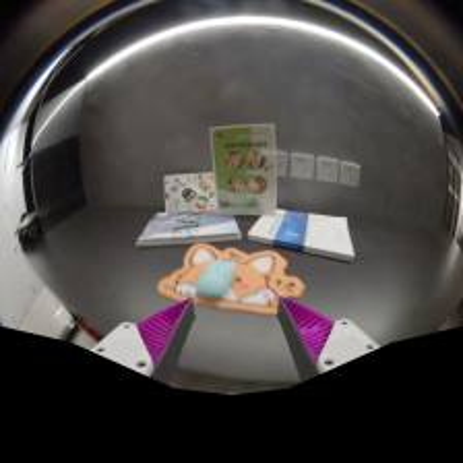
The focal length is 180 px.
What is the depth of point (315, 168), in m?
0.587
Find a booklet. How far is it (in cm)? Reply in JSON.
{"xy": [242, 156], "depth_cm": 55.1}
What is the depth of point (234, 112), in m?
0.552
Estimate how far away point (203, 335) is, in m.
0.245
